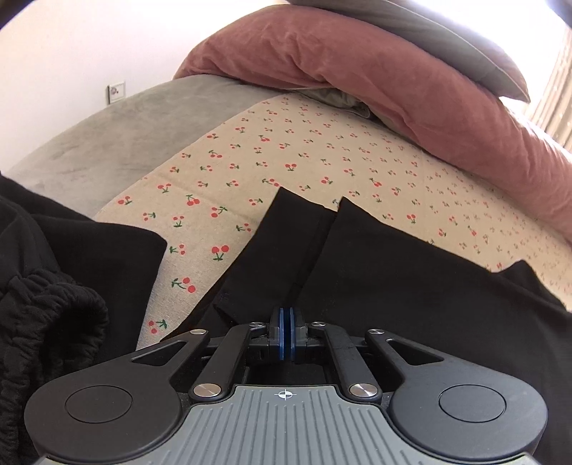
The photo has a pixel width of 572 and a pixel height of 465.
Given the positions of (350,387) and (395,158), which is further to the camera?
(395,158)

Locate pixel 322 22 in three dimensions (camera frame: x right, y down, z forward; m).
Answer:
(0.068, -0.438, 0.379)

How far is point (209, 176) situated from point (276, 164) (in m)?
0.083

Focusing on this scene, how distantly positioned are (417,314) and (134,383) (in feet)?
0.592

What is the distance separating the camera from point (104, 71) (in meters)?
0.681

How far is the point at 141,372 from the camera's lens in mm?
61

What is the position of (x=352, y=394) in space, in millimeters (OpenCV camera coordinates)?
(16, 36, 56)

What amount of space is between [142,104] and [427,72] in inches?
19.14

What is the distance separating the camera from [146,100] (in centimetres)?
35.1

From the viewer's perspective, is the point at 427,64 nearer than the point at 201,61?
Yes

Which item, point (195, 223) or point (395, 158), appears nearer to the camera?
point (195, 223)

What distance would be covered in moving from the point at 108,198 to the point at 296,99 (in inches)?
15.45

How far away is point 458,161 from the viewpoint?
40.5 cm

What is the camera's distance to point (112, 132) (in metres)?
0.285

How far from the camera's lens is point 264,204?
0.850 ft

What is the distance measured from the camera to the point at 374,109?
429mm

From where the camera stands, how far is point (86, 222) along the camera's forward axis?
153 mm
